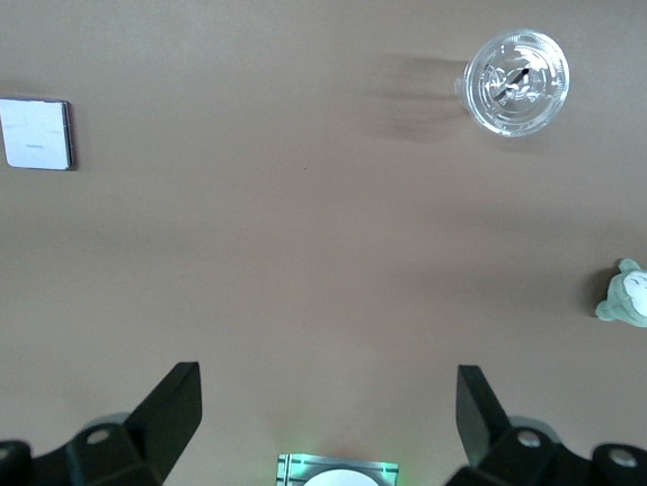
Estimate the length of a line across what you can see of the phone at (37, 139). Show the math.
Physical span ≈ 8.6 cm
Edge pixels: (37, 99), (37, 168)
Apparent span = 168 − 99 = 69 px
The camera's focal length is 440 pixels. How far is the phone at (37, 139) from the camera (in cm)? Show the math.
Depth = focal length × physical span ÷ apparent span = 440 × 8.6 ÷ 69 = 54.8 cm
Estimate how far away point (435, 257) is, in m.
0.61
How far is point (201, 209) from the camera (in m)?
0.59
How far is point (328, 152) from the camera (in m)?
0.57
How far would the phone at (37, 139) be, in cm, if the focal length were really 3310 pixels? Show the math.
Depth = focal length × physical span ÷ apparent span = 3310 × 8.6 ÷ 69 = 412.6 cm
